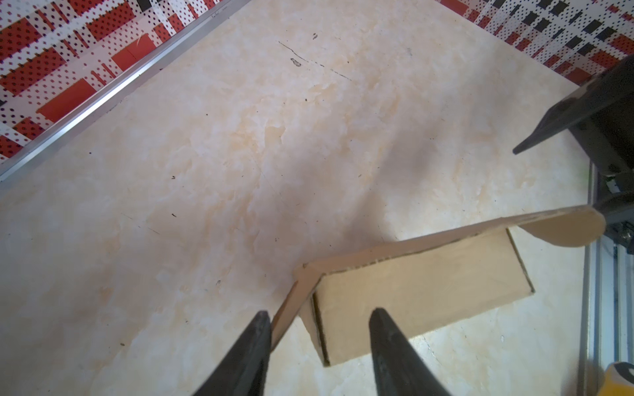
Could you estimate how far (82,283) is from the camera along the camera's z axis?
0.236m

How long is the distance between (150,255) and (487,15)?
0.823 metres

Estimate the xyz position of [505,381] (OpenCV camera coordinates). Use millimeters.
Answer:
(224, 212, 271)

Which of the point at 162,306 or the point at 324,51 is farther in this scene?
the point at 324,51

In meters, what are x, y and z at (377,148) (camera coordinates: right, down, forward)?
(0.089, -0.069, 0.355)

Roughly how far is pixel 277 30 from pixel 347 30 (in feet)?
0.453

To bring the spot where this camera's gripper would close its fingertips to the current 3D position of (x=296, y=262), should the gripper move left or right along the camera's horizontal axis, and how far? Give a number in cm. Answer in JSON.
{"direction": "left", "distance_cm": 3.1}

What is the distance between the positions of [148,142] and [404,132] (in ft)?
1.252

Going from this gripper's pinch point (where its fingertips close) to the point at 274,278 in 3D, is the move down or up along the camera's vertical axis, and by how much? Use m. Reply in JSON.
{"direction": "down", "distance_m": 0.042}

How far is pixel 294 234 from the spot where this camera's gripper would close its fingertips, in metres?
0.198

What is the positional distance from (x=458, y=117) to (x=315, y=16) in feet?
1.075

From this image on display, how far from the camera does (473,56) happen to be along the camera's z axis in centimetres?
47.6

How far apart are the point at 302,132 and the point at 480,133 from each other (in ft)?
1.061

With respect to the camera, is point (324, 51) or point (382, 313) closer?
point (382, 313)

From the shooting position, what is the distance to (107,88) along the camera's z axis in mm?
337

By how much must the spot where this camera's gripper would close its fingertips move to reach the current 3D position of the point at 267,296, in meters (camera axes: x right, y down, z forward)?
(-0.062, 0.060, 0.166)

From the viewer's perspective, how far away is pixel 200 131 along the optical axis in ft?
1.037

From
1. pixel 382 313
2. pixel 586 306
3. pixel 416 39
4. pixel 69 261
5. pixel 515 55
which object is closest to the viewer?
pixel 382 313

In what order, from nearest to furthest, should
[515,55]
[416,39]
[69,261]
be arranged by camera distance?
1. [69,261]
2. [416,39]
3. [515,55]

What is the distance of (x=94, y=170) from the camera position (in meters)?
0.276

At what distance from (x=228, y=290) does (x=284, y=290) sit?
63 millimetres

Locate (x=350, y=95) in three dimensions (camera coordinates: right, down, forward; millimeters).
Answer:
(50, -161, 384)

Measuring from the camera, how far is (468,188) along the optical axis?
0.358 meters

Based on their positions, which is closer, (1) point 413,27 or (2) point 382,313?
(2) point 382,313

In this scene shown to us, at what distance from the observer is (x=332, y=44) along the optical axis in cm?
42.0

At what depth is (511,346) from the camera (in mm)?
287

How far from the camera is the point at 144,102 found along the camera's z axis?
317 millimetres
